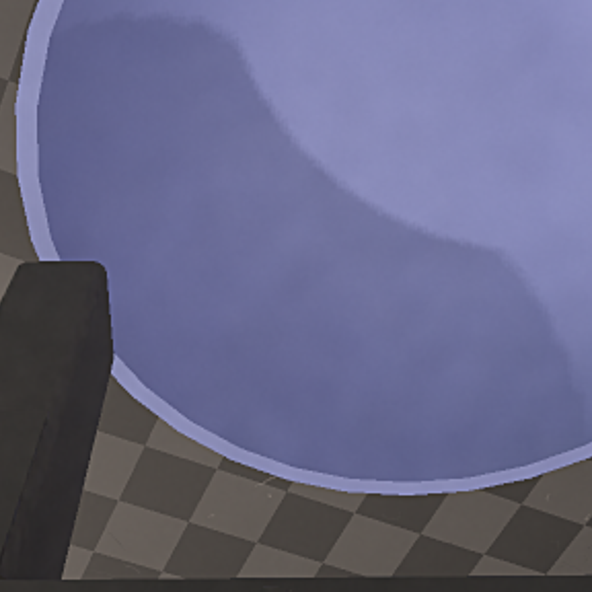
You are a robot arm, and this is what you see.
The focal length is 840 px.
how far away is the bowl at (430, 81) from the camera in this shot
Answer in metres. 0.142 m
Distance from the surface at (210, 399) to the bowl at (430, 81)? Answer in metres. 0.067 m
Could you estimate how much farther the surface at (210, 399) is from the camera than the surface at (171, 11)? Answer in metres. 0.023 m
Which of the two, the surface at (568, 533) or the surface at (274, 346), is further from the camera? the surface at (568, 533)
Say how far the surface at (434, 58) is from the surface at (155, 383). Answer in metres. 0.072 m
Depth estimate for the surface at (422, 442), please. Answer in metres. 0.158 m
